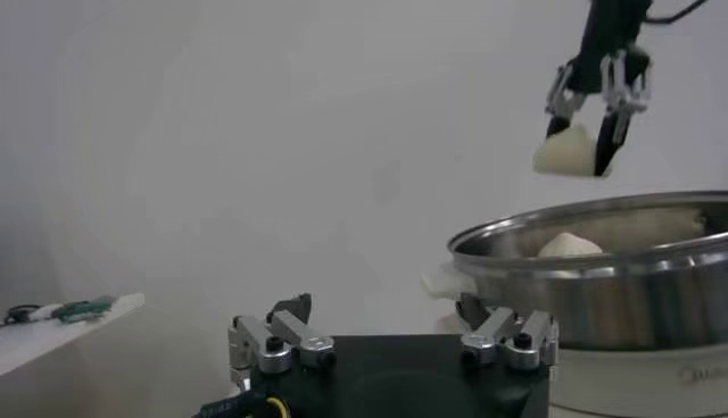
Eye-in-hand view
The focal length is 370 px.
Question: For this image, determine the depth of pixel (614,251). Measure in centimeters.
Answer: 47.5 cm.

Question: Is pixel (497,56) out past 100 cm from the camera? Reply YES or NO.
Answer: NO.

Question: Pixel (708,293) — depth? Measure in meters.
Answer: 0.257 m.

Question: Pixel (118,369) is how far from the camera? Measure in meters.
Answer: 0.725 m.

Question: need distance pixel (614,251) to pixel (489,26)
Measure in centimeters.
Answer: 44.7 cm.

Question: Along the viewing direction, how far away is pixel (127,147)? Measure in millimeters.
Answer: 695 mm.

